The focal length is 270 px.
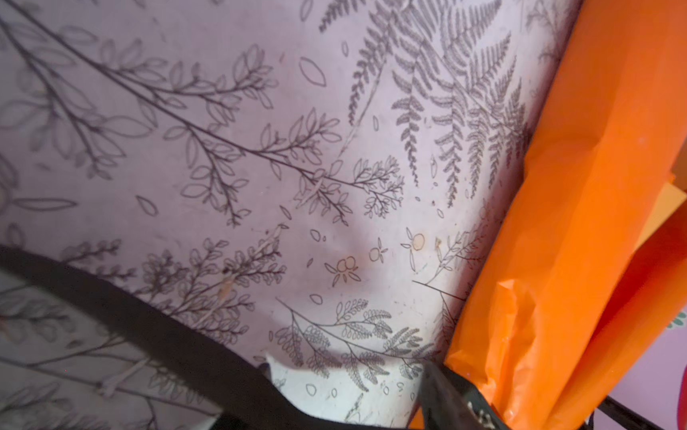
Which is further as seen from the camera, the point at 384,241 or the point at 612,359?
the point at 612,359

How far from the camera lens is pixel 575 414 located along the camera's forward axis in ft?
0.461

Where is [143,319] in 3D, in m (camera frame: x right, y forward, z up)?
(-0.054, 0.072, -0.026)

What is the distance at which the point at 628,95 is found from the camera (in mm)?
135

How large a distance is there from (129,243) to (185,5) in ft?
0.188

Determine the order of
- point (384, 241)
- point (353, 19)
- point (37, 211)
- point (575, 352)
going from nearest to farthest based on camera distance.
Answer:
point (37, 211) < point (353, 19) < point (384, 241) < point (575, 352)

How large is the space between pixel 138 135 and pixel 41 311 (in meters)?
0.044

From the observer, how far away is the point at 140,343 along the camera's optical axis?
0.239ft

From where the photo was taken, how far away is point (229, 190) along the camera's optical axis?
0.080 metres

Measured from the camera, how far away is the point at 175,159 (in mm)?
72

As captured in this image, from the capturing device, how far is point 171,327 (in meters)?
0.076

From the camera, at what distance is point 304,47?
8.6 centimetres

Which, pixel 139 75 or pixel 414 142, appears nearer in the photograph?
pixel 139 75

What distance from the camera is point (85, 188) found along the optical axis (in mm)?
63

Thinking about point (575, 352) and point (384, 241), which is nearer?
point (384, 241)

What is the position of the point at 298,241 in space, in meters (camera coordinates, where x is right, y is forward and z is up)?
(-0.016, 0.095, -0.009)

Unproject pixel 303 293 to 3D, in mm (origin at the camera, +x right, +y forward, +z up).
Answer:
(-15, 99, -27)

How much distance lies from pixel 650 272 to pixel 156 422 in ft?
0.849

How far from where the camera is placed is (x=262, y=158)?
8.4cm

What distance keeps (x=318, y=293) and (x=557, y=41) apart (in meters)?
0.212

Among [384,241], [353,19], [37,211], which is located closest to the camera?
[37,211]

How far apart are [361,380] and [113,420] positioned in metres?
0.090

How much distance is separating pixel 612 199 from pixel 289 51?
165 millimetres
